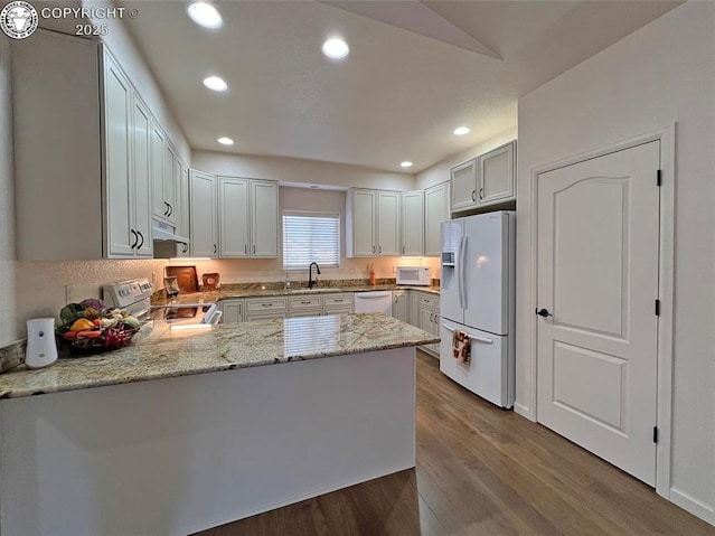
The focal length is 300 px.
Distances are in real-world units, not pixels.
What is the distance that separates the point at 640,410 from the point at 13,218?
3.51m

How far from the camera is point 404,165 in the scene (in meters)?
4.71

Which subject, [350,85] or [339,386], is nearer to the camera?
[339,386]

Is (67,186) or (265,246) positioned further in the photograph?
(265,246)

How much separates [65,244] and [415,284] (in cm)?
412

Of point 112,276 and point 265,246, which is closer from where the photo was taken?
point 112,276

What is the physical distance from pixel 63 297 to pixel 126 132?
97cm

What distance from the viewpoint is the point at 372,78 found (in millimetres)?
2356

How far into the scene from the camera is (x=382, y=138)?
3.59 meters

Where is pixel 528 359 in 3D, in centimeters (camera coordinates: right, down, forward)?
(147, 79, 257)

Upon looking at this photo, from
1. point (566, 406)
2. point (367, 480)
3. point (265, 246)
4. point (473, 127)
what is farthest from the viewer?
point (265, 246)

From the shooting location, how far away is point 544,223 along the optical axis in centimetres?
243

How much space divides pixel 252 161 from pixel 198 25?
2527mm

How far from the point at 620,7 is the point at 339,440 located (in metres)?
2.94

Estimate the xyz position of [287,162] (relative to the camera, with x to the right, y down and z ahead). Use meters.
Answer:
(-1.04, -1.55, 4.40)

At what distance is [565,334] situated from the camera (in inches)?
89.9

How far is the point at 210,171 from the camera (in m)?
4.07

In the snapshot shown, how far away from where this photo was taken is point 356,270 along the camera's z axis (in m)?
5.18

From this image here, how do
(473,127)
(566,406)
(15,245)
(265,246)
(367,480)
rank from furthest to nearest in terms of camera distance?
(265,246)
(473,127)
(566,406)
(367,480)
(15,245)

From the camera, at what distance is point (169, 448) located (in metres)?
1.43

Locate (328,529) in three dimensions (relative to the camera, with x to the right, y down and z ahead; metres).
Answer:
(-0.15, 1.33, 1.52)

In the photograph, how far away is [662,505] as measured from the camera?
1.67 m

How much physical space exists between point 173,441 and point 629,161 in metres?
3.04
